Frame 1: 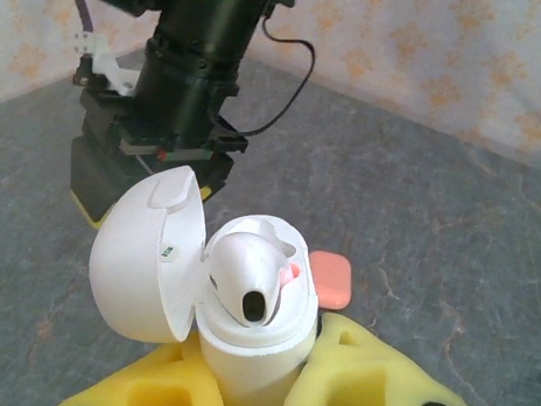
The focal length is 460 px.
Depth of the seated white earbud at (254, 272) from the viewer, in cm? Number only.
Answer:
6.9
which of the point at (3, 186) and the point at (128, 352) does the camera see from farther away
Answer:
point at (3, 186)
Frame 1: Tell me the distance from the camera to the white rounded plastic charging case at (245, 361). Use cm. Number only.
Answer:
7.1
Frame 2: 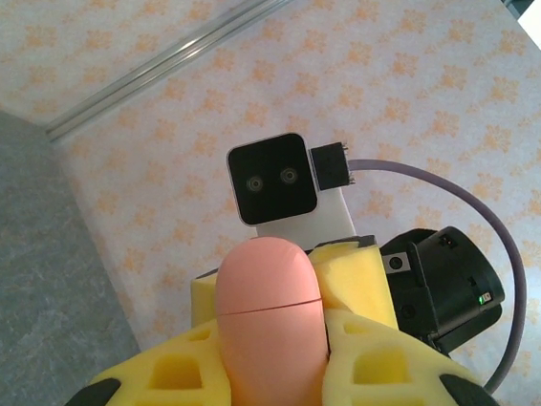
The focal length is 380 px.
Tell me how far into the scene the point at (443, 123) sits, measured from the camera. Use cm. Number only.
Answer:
71.5
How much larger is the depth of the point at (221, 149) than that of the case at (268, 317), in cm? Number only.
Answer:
71.0
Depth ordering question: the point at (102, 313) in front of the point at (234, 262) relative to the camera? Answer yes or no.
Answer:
no
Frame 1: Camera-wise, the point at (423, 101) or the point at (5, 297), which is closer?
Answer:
point at (5, 297)
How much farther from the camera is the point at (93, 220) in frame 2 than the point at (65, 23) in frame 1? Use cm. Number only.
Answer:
14.5
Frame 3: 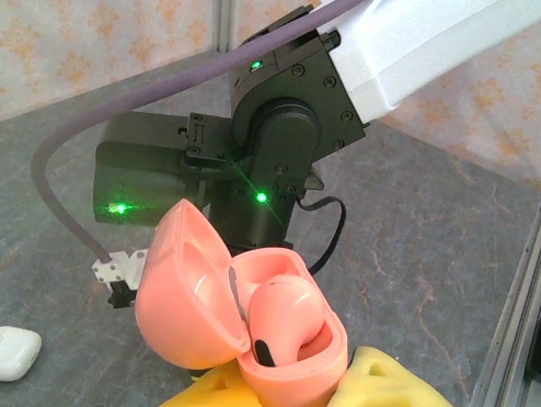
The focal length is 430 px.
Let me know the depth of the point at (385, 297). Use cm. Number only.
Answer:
47.1
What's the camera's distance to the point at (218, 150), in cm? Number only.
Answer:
25.4
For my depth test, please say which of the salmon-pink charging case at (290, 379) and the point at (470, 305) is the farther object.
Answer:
point at (470, 305)
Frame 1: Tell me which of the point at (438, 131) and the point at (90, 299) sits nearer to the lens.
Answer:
point at (90, 299)
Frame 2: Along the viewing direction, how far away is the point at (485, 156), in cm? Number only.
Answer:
69.6
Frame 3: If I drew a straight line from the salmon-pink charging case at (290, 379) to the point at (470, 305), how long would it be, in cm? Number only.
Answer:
46.9
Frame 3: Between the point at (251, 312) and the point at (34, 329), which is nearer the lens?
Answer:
point at (251, 312)
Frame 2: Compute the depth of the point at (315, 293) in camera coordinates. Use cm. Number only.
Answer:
7.3
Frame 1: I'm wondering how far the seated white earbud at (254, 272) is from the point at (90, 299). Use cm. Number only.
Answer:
37.1
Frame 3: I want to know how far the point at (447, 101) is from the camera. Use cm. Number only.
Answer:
74.9
